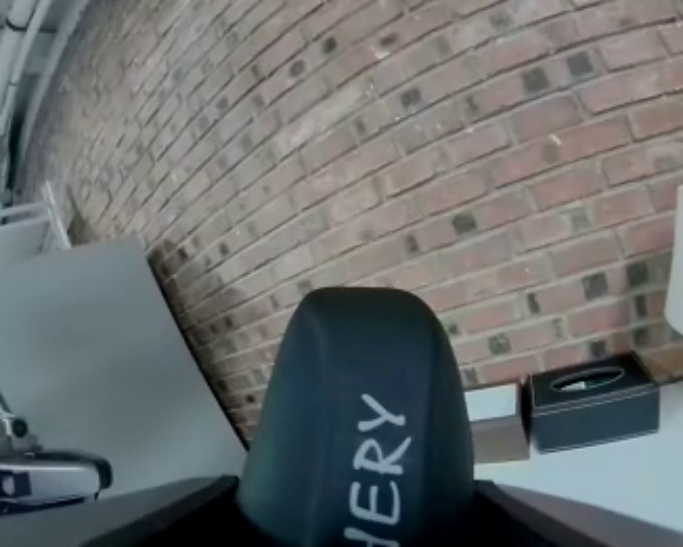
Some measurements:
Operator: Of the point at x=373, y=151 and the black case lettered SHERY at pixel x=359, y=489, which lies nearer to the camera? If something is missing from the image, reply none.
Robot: The black case lettered SHERY at pixel x=359, y=489
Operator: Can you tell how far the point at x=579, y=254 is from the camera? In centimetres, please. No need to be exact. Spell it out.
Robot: Forty-six centimetres
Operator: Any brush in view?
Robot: No
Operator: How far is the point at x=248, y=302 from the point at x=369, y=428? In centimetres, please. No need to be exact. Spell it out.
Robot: Seventy-eight centimetres
